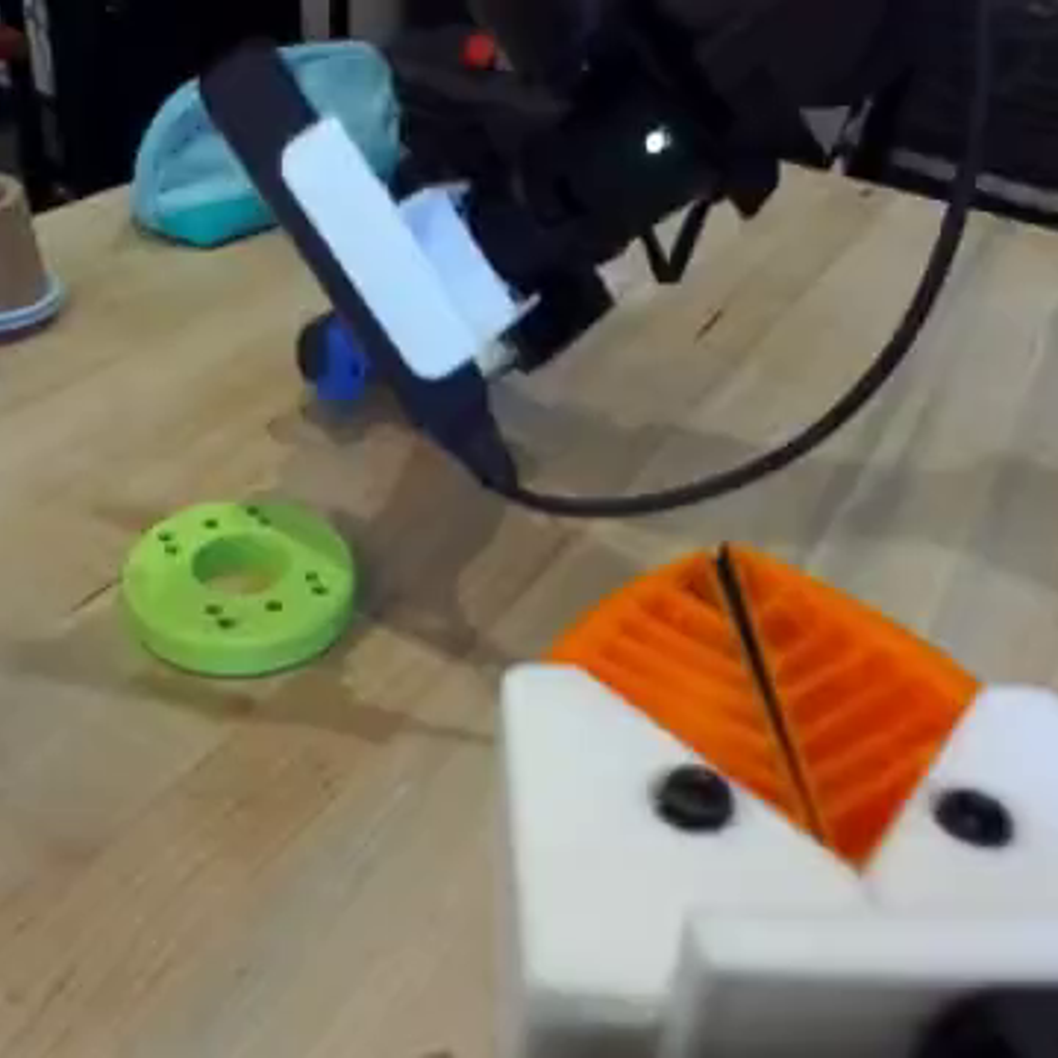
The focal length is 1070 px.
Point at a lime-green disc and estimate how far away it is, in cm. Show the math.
Position in the image: (239, 568)
Opposite edges: (121, 589), (354, 589)
Span in the image = 354 - 121 = 233 px
Real span ≈ 8.6 cm
Distance = focal length · real span / span in the image = 1070 · 8.6 / 233 = 39.5 cm
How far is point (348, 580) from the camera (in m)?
0.409
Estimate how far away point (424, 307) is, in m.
0.312
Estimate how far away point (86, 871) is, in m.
0.324
